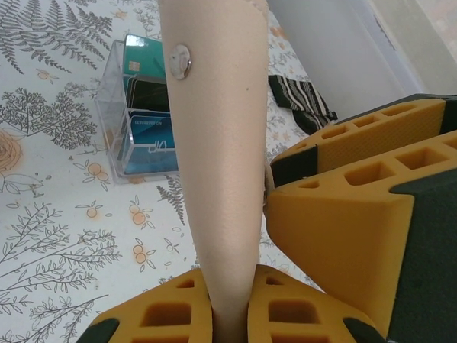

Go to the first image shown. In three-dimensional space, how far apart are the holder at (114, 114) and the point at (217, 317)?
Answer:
25.0 centimeters.
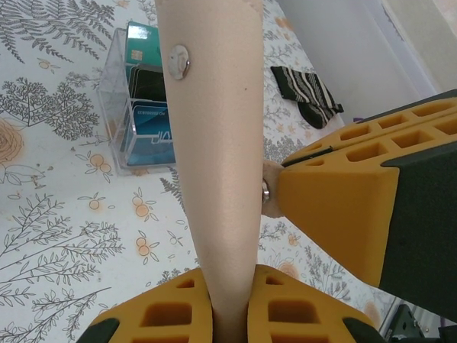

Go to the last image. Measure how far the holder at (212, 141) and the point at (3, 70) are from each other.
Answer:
27.8 centimeters.
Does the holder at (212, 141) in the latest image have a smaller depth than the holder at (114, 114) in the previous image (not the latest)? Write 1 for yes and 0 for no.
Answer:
1
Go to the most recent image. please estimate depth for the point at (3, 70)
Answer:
25.0 centimeters.
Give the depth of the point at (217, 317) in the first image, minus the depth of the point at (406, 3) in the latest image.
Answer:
-54.9 centimeters.
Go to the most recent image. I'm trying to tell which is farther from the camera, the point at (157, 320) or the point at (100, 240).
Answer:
The point at (100, 240).
